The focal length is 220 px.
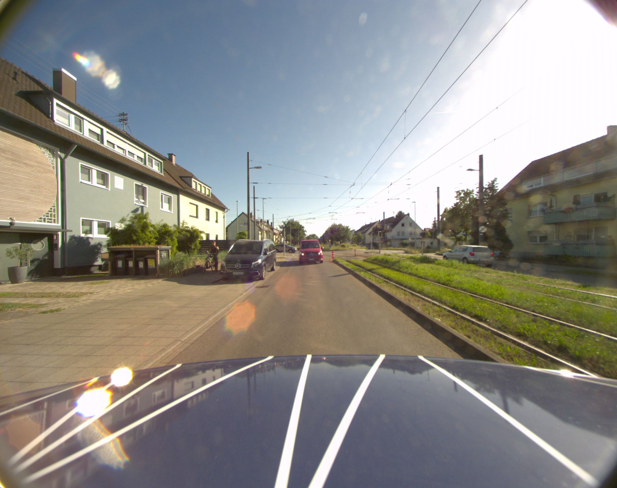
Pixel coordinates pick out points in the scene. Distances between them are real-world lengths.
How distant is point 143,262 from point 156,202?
8520mm

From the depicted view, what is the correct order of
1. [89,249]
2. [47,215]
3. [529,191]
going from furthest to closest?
[529,191] → [89,249] → [47,215]

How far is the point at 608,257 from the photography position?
16.4m

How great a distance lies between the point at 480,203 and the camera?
20.7 meters

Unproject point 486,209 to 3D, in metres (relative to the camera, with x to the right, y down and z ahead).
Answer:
(19.18, -4.02, 23.51)

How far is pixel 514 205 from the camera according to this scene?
79.4ft

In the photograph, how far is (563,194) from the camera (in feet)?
64.2

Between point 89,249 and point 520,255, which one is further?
point 520,255

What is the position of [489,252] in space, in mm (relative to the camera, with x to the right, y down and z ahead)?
(11302, 396, 13605)

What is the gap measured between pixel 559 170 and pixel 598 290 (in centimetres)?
1946

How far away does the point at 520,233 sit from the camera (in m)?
23.6

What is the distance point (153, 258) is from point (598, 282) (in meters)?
20.7

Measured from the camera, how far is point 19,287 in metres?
8.59

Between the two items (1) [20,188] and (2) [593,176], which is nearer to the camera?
(1) [20,188]

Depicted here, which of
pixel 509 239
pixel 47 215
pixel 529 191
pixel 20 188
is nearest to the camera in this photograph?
pixel 20 188

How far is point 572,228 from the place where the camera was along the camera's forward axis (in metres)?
18.9

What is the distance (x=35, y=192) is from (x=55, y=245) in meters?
2.45

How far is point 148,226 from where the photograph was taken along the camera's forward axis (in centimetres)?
1210

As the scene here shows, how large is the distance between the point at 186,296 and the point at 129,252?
5.71 meters

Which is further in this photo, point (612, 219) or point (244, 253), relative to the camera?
point (612, 219)

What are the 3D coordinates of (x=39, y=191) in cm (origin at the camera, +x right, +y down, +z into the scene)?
(-1200, -245, 961)

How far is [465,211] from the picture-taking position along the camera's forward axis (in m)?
45.3

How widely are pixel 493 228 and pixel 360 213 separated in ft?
47.6
